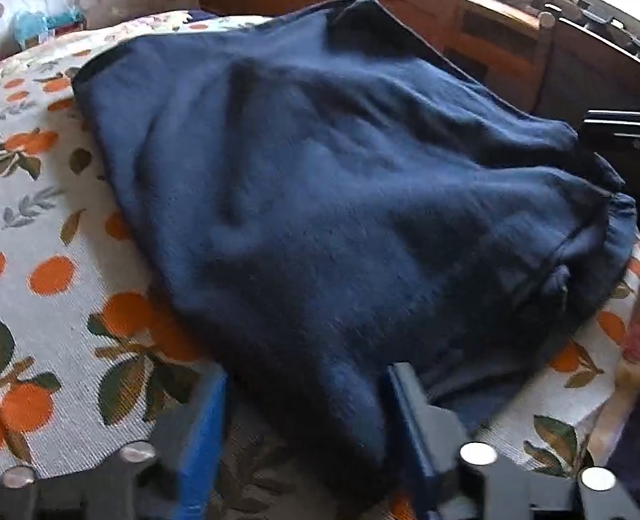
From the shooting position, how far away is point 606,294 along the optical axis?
15.9cm

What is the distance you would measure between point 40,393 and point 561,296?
0.18 m

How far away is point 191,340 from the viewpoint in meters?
0.12

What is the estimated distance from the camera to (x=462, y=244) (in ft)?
0.44

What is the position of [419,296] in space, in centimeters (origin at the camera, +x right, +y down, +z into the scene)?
(3.0, 1.1, 12.2)

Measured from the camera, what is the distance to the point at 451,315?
0.12 m

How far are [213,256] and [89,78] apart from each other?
0.576 feet

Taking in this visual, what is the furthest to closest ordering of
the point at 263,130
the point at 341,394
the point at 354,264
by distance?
the point at 263,130, the point at 354,264, the point at 341,394

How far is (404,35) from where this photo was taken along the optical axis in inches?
10.06

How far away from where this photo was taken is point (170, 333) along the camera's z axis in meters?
0.12

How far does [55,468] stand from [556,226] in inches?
7.49

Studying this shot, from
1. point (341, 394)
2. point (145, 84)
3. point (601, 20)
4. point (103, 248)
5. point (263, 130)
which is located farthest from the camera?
point (601, 20)

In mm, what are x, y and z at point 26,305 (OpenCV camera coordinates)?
(-103, 15, 120)

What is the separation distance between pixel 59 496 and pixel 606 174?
25.9cm

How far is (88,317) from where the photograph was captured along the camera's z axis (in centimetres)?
12.2

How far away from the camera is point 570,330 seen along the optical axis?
0.14 m

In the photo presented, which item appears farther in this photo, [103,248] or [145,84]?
[145,84]

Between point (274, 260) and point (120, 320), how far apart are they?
0.06m

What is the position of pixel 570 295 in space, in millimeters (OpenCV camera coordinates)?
(102, 13, 147)

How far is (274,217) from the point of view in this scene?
136 mm

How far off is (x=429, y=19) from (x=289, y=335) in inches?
49.61

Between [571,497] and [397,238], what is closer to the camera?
[571,497]

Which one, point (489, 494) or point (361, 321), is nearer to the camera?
point (489, 494)
